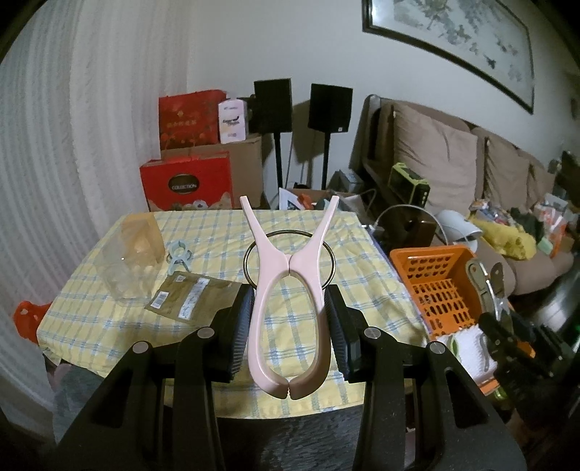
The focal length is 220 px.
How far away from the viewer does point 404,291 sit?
1.002ft

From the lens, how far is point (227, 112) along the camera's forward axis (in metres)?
0.701

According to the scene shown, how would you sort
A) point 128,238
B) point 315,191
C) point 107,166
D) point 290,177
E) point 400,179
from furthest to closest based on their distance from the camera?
1. point 290,177
2. point 315,191
3. point 400,179
4. point 107,166
5. point 128,238

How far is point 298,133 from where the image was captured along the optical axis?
108.8cm

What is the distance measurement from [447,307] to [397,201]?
1.126ft

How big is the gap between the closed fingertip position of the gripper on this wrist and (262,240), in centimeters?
3.4

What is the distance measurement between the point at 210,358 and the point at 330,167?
1227mm

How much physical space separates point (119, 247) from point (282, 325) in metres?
0.264

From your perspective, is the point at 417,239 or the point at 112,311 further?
the point at 417,239

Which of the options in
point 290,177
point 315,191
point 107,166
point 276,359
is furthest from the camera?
point 290,177

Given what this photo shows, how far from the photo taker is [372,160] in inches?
41.02

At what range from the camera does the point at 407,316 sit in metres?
0.249

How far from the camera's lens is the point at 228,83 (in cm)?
90.3

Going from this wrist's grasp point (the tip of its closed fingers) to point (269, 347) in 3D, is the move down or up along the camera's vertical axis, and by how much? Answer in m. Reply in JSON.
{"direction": "down", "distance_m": 0.092}

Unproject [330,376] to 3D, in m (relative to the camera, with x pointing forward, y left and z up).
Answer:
(0.192, -0.043, -0.146)

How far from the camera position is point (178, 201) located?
2.354 feet

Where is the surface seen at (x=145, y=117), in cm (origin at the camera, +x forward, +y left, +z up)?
(57.0, 48.4, 39.4)

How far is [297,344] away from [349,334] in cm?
18.1

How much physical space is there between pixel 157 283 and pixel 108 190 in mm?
356

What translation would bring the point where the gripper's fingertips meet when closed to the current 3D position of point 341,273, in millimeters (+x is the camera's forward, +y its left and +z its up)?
(202, -82, -27)

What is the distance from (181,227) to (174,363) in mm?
415

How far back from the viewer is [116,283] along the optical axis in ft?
0.850

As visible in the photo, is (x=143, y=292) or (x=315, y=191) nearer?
(x=143, y=292)

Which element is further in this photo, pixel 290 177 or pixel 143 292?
pixel 290 177

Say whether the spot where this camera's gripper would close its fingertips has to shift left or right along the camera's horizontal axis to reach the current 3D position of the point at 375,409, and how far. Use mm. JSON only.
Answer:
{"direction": "right", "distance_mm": 22}

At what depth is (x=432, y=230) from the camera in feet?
1.645

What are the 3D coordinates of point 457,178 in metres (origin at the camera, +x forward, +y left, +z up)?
(0.819, -0.807, 0.263)
